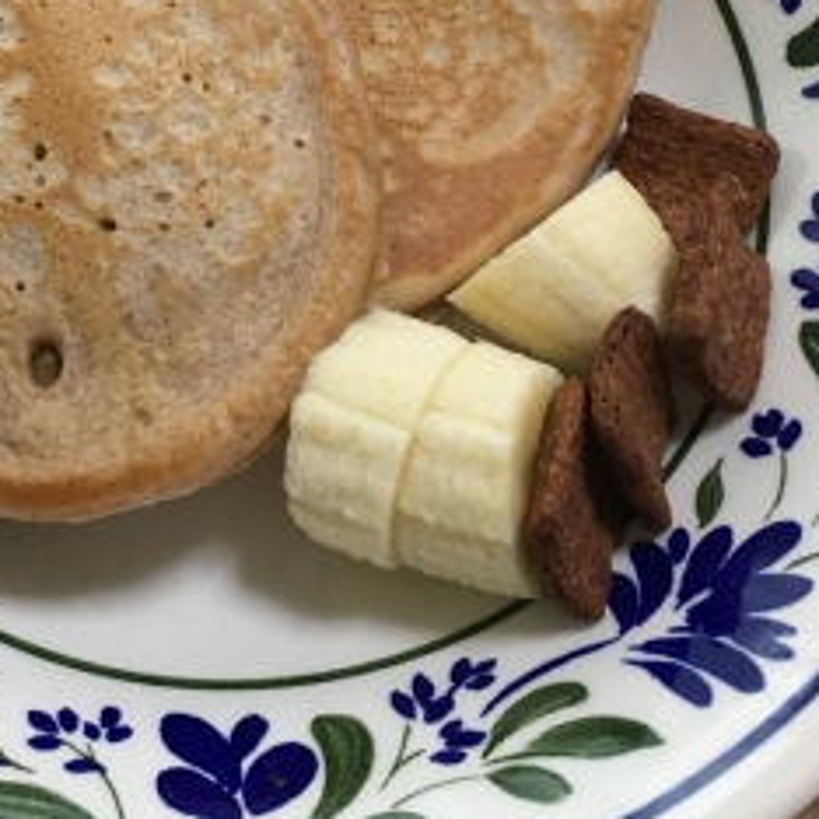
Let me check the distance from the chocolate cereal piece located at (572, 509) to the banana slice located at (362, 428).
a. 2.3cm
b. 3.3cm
b
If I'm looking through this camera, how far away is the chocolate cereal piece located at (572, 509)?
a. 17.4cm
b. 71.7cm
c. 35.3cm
c
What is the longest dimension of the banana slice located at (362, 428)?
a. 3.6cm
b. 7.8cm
a
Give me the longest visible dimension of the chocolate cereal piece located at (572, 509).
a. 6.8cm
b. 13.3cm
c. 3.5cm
c
